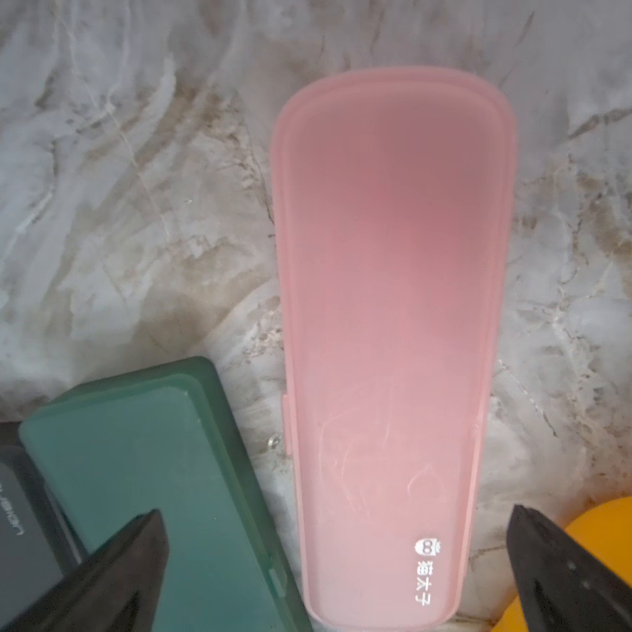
For a grab at the centre of this view, which way would the grab be too far relative to the dark green case seen at (154, 448), left or right? -> right
If the image were flipped top to bottom before planning, on which side, right or left, would the dark green case seen at (154, 448) appear? -> left
